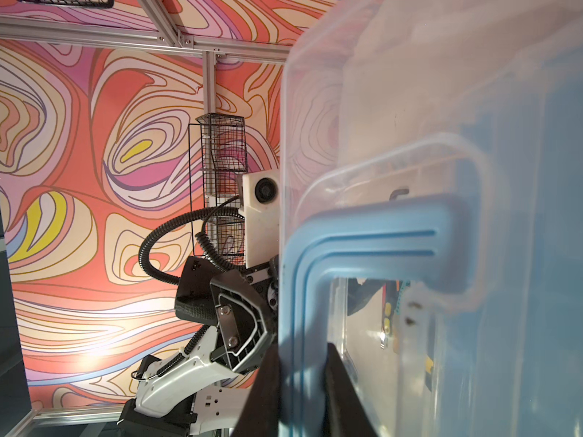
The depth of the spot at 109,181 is 71.0 centimetres.
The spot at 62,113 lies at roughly 67.6 centimetres from the camera.
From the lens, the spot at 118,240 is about 73.0 centimetres away.
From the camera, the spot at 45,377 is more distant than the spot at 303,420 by 69.5 centimetres.
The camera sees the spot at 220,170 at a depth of 69.2 centimetres.
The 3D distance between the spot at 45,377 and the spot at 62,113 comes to 72.9 centimetres.
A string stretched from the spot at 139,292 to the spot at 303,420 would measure 84.8 centimetres.
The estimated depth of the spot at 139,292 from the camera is 75.4 centimetres.
